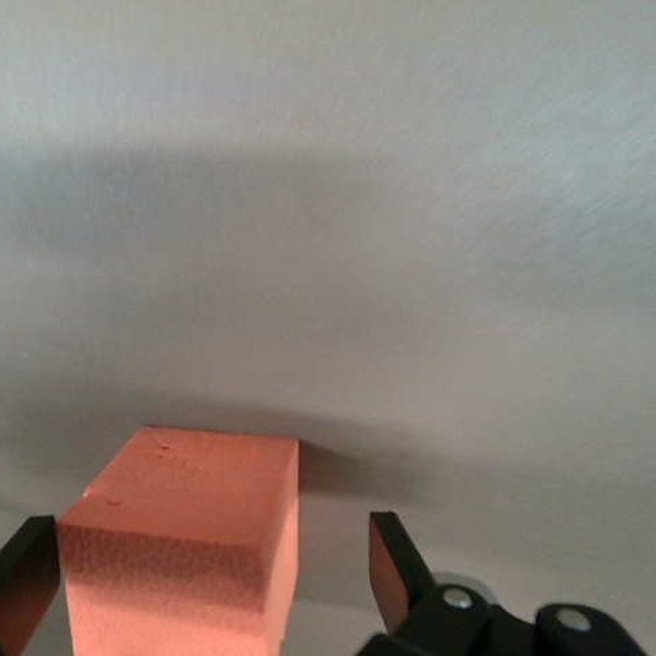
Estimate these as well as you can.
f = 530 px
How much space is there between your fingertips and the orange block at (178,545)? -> ~3.2cm
